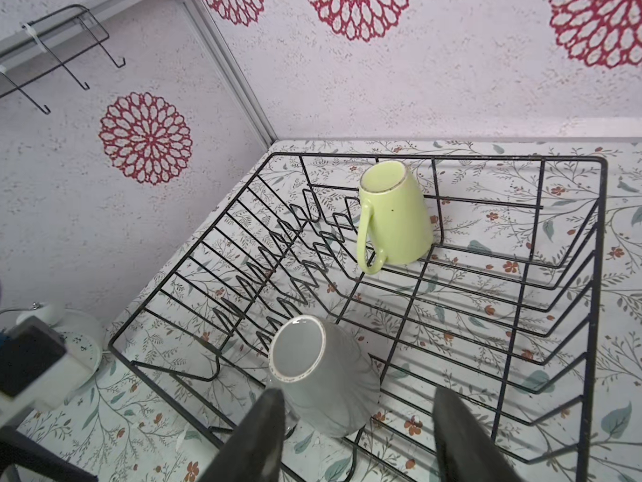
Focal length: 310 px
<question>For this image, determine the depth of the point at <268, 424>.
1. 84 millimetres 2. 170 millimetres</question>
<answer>1.</answer>
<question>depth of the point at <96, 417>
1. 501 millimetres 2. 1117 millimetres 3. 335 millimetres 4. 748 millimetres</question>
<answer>1.</answer>
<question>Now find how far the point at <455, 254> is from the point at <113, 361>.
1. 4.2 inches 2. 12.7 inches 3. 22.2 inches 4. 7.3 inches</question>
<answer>3.</answer>
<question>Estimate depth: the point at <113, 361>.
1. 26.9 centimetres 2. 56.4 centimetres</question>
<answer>2.</answer>
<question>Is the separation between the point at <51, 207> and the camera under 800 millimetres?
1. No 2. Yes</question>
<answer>2.</answer>
